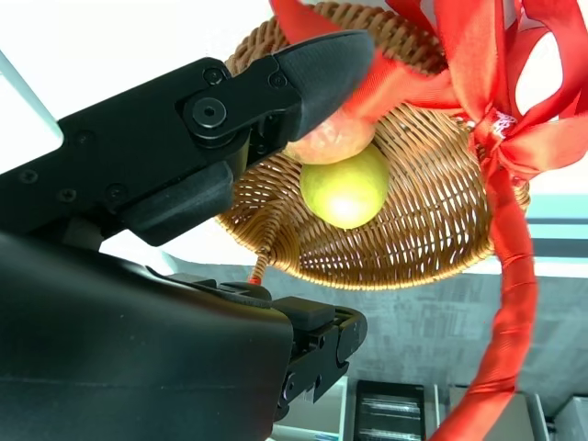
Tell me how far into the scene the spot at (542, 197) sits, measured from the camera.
Somewhere near 12.0 in.
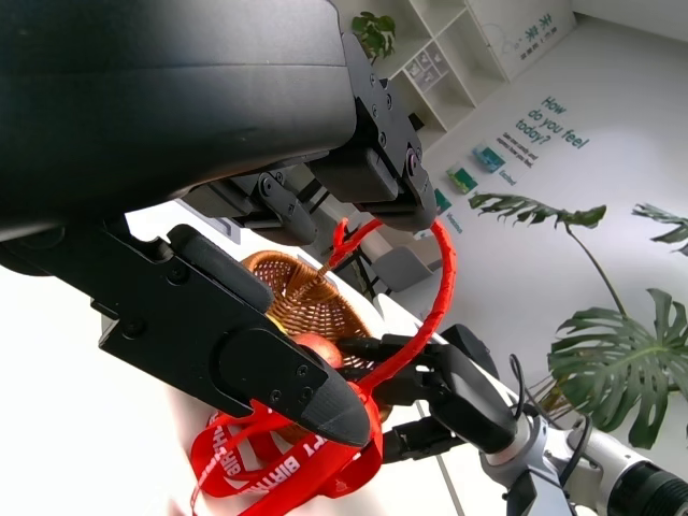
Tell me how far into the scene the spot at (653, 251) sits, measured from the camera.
Somewhere near 99.5 in.
